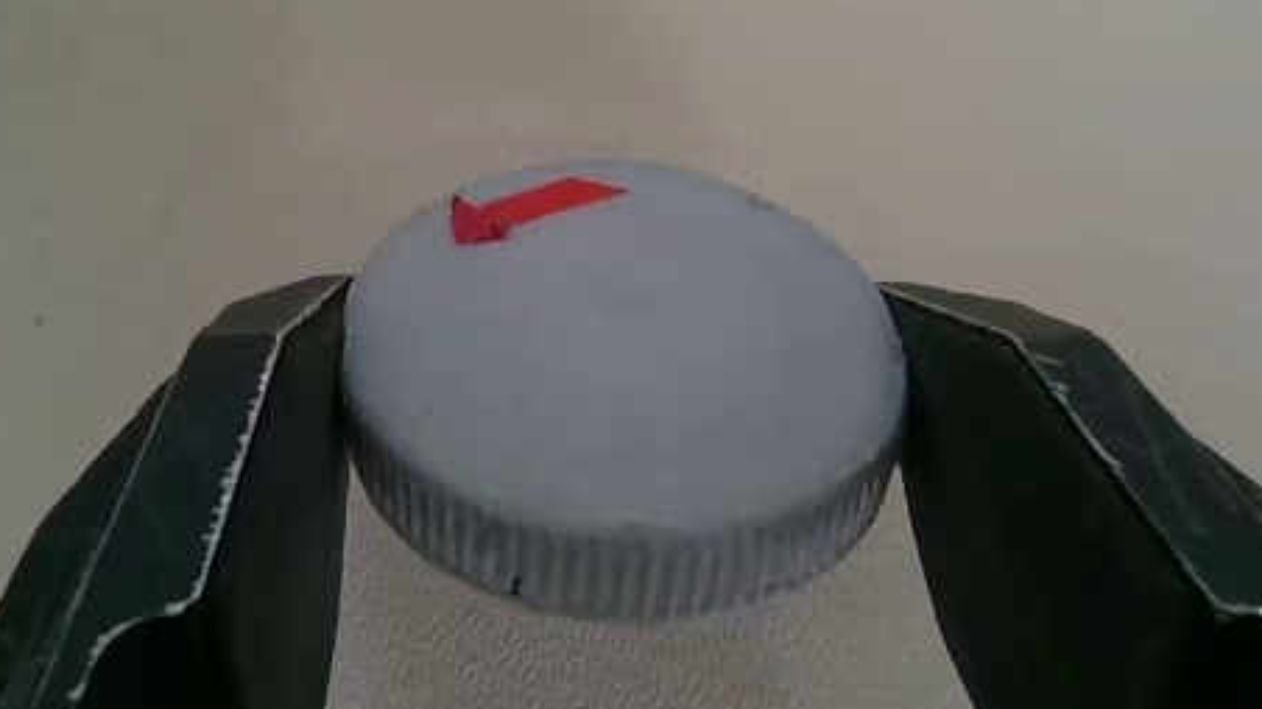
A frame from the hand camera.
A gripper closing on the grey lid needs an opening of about 4.3 centimetres.
